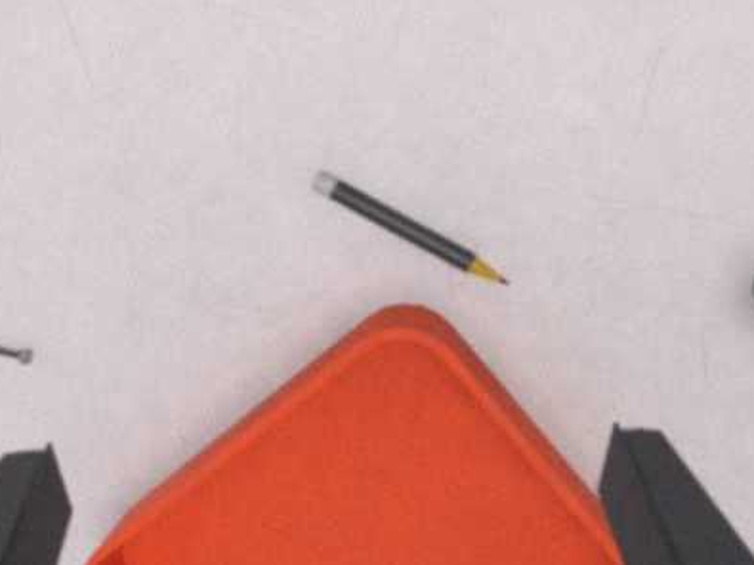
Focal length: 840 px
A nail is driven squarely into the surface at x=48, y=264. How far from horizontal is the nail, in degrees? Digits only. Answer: 90
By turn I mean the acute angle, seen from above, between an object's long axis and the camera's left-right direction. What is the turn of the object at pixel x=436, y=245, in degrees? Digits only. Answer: 28
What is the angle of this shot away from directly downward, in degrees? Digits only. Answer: 12
